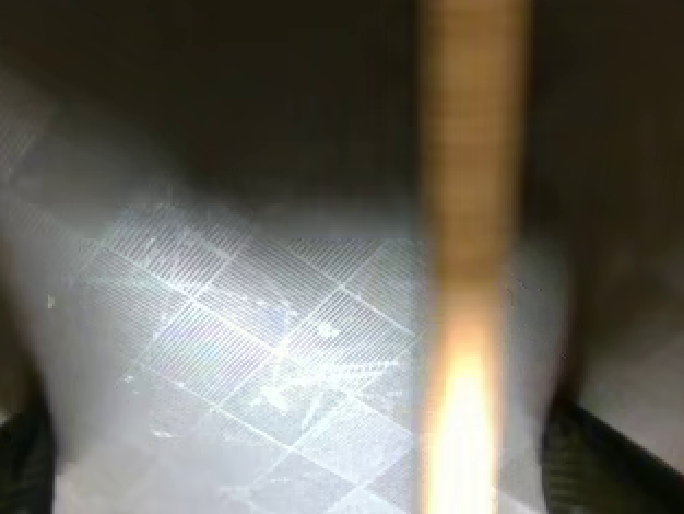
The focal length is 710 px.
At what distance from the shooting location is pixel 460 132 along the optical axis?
0.265 feet

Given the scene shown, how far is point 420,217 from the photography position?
0.087m

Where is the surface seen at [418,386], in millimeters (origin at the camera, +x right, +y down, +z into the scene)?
(10, 18, 101)

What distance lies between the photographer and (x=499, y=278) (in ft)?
0.304

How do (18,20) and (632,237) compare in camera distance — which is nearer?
(18,20)

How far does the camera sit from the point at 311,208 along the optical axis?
0.085 meters

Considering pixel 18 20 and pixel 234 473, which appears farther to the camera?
pixel 234 473

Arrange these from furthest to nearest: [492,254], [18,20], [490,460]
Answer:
1. [490,460]
2. [492,254]
3. [18,20]

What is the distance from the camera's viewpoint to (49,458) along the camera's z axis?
0.094 meters

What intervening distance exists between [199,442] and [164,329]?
0.021 m

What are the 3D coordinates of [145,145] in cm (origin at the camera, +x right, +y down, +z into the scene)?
(-2.2, -1.3, 7.8)

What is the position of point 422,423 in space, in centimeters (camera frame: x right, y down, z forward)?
(1.1, 2.4, 10.6)

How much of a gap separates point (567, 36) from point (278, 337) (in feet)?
0.166

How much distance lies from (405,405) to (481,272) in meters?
0.024

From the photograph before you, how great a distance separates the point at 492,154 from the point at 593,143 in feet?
0.038

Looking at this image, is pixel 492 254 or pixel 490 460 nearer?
pixel 492 254

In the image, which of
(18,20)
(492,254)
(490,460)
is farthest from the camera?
(490,460)

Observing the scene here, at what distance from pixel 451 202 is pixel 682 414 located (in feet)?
0.171

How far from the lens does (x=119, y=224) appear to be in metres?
0.083

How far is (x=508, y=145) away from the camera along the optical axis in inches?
3.23

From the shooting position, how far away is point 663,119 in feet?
0.270

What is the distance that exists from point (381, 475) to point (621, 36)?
0.232 feet

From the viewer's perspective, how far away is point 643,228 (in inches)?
3.55
